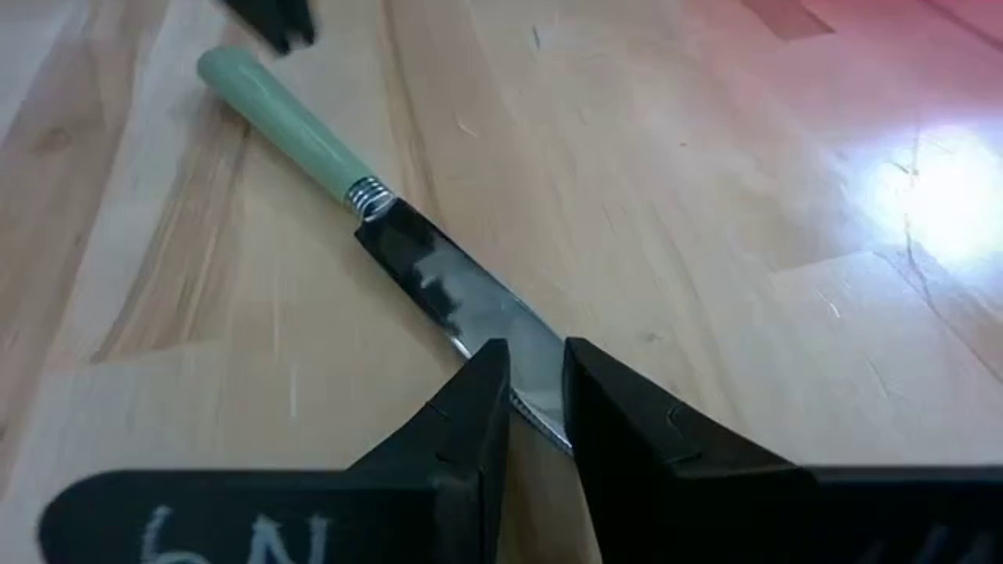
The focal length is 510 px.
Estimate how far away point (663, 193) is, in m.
0.141
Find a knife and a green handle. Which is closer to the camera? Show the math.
Knife: pixel (461, 296), depth ~ 11.8 cm
Green handle: pixel (231, 71), depth ~ 15.3 cm
Comparison: 11.8 < 15.3
Answer: knife
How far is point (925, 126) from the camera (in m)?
0.152
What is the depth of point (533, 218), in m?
0.137
